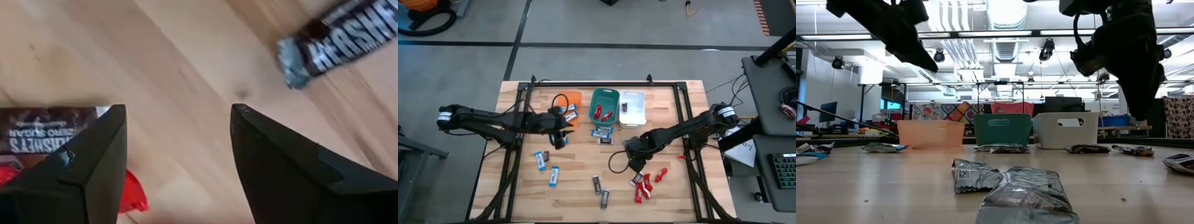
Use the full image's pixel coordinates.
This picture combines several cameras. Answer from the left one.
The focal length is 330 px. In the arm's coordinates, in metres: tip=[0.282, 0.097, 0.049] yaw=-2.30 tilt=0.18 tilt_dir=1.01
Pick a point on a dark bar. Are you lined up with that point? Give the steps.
Dark bar: at (37, 128)
Spot straight below the gripper: (197, 62)
Gap right in the picture ≈ -0.078 m
Gap up in the picture ≈ -0.035 m
Picture right, in the arm's axes = (cos(yaw), sin(yaw)) = (cos(-2.30), sin(-2.30)) = (-0.666, -0.746)
Picture up, in the arm's axes = (-sin(yaw), cos(yaw)) = (0.746, -0.666)
Move = gap right × picture right + gap up × picture up = -0.078 × (-0.666, -0.746) + (-0.035) × (0.746, -0.666) = (0.026, 0.081) m
New position = tip + move = (0.282, 0.097) + (0.026, 0.081) = (0.308, 0.178) m
Length of the move = √(0.026² + 0.081²) = 0.085 m
Lined up (within 0.02 m)? 0.085 ≥ 0.02, so no
